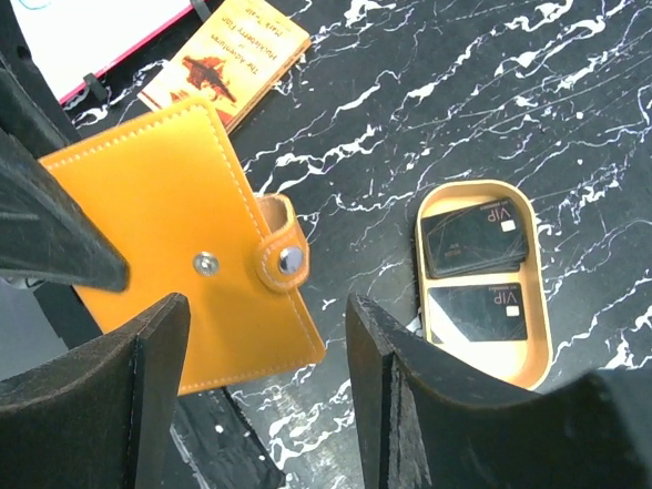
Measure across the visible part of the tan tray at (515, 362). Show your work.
Real span: about 10.5 cm
Edges: (421, 295), (541, 279)
Apparent span = sqrt((541 - 421)^2 + (295 - 279)^2) = 121 px
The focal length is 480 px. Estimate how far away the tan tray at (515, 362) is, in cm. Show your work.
Depth = focal length * real span / apparent span = 480 * 10.5 / 121 = 41.7 cm
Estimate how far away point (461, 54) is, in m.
0.509
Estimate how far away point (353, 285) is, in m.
0.481
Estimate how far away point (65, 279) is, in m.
0.167
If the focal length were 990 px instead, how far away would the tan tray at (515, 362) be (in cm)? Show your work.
Depth = focal length * real span / apparent span = 990 * 10.5 / 121 = 85.9 cm
